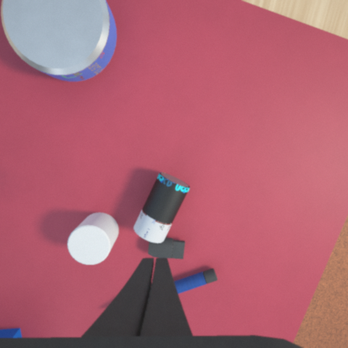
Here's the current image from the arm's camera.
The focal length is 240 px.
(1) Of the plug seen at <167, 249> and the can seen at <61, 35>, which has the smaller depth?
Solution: The can
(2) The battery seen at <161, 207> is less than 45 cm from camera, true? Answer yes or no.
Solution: Yes
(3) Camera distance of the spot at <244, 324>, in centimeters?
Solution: 28.2 cm
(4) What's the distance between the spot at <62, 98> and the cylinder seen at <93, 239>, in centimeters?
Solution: 13.7 cm
